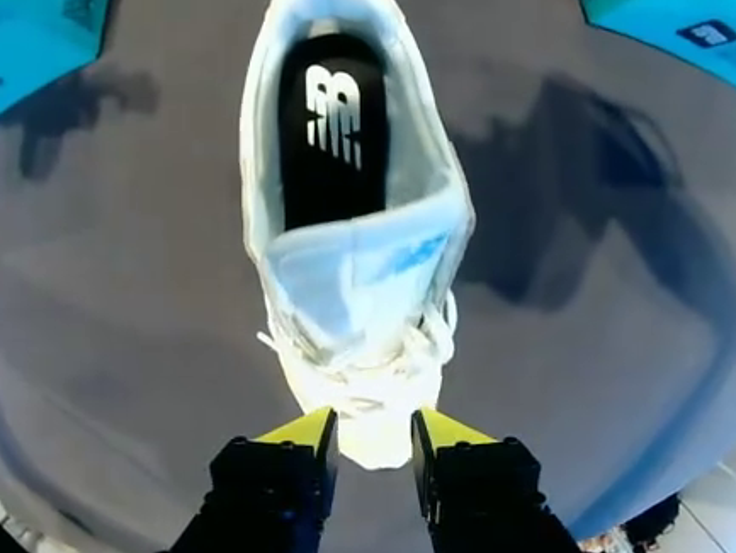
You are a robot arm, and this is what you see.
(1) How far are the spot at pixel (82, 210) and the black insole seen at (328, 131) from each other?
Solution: 21.4 centimetres
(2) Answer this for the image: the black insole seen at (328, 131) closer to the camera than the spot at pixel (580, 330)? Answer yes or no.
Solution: yes
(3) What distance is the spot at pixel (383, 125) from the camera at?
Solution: 18.1 centimetres
